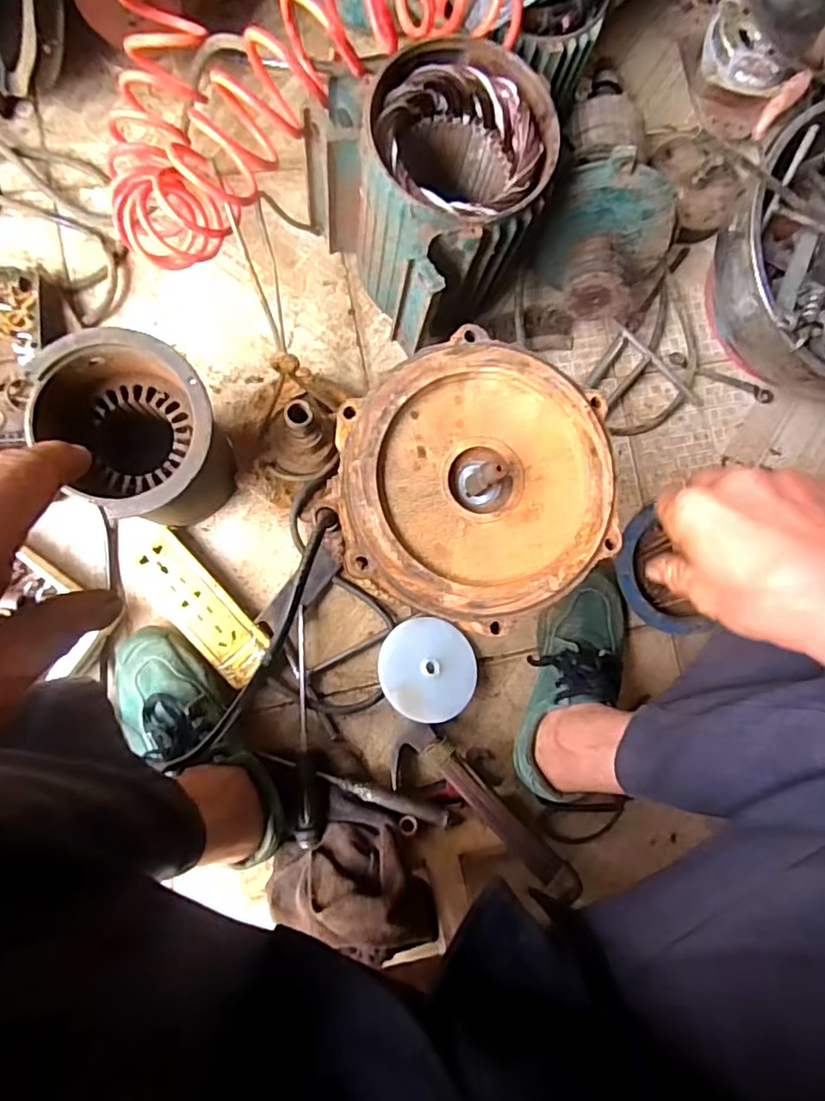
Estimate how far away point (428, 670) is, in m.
0.628
